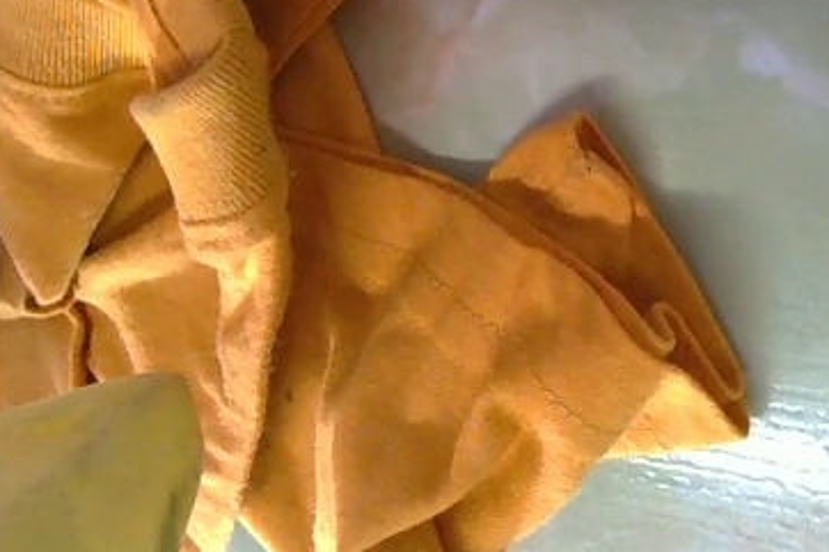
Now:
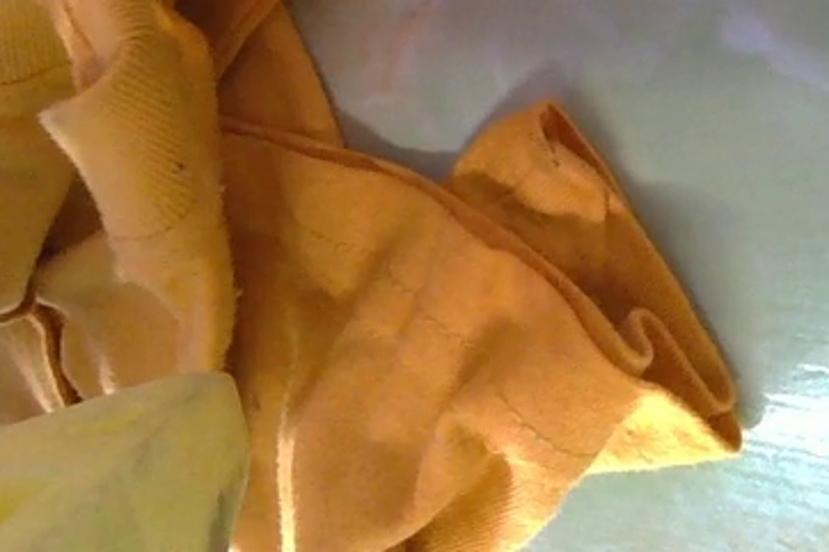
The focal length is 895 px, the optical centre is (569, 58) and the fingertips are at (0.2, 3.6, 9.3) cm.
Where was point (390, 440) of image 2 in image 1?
[427, 421]
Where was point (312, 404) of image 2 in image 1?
[351, 390]
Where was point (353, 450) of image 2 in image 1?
[392, 430]
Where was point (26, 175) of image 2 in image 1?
[82, 173]
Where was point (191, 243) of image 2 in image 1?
[265, 224]
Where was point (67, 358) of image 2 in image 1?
[95, 353]
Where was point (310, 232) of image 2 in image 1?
[348, 232]
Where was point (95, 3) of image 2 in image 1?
[191, 1]
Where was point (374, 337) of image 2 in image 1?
[412, 328]
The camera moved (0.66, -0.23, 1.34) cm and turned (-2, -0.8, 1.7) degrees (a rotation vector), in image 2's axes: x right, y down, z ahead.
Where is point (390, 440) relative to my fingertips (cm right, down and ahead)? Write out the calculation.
In image 1: (427, 421)
Lens distortion: small
Without the rotation = (427, 421) rotated by (2, 0.8, -1.7) degrees = (452, 388)
Parallax in x = 452 - 390 = 62 px
Pixels from centre = 452 - 569 = -117 px
Depth = (focal length × move right - pixels from centre × move ahead) / parallax = (895 × 0.66 - (-117) × 1.34) / 62 = (590.7 - (-156.78)) / 62 = 747.48 / 62 = 12.1 cm
Right of the camera = (x - centre x) × depth / focal length = (390 - 569) × 12.1 / 895 = -2.4 cm
Down from the camera = (y - centre y) × depth / focal length = (440 - 58) × 12.1 / 895 = 5.2 cm
Offset = (right, down, depth) - fingertips = (-2.4, 5.2, 12.1) - (0.2, 3.6, 9.3) = (-2.6, 1.6, 2.8) cm
Would the fingertips close on that exact spot? no
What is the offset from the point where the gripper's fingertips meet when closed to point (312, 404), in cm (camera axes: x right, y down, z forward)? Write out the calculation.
In image 1: (351, 390)
Lens distortion: small
Without the rotation = (351, 390) rotated by (2, 0.8, -1.7) degrees = (376, 360)
Parallax in x = 376 - 312 = 64 px
Pixels from centre = 376 - 569 = -193 px
Depth = (focal length × move right - pixels from centre × move ahead) / parallax = (895 × 0.66 - (-193) × 1.34) / 64 = (590.7 - (-258.62)) / 64 = 849.32 / 64 = 13.3 cm
Right of the camera = (x - centre x) × depth / focal length = (312 - 569) × 13.3 / 895 = -3.8 cm
Down from the camera = (y - centre y) × depth / focal length = (404 - 58) × 13.3 / 895 = 5.1 cm
Offset = (right, down, depth) - fingertips = (-3.8, 5.1, 13.3) - (0.2, 3.6, 9.3) = (-4.0, 1.5, 4.0) cm
Would the fingertips close on that exact spot? no
